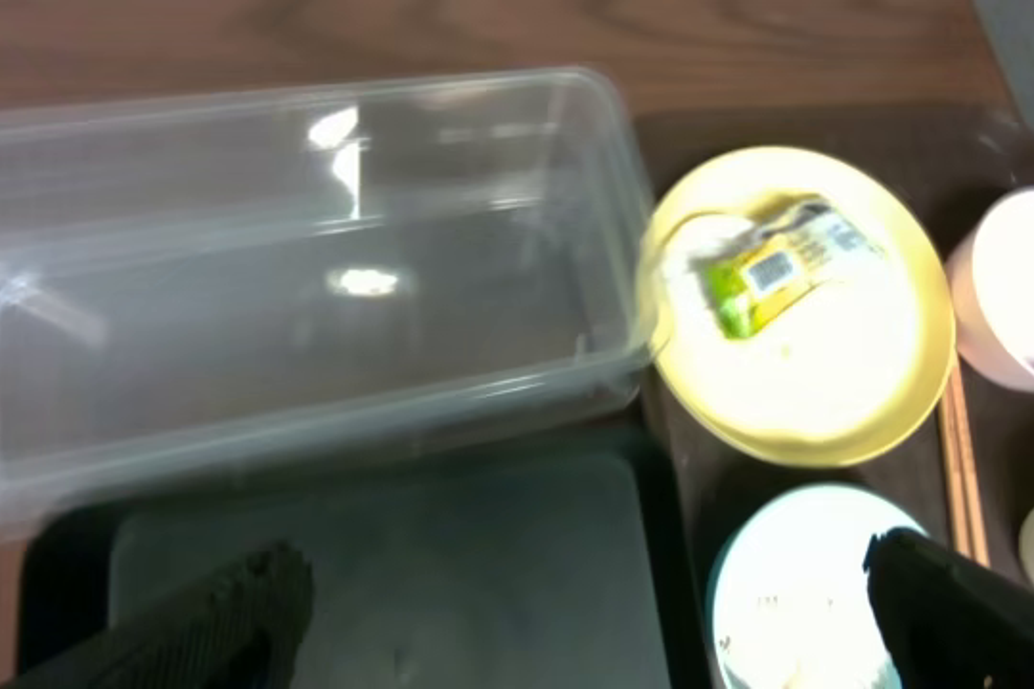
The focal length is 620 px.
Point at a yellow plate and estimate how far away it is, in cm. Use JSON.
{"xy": [814, 393], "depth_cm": 34.5}
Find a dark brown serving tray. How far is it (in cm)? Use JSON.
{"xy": [950, 154], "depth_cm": 40.7}
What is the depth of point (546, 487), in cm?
31.4
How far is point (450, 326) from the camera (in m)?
0.325
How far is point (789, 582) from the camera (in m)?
0.307
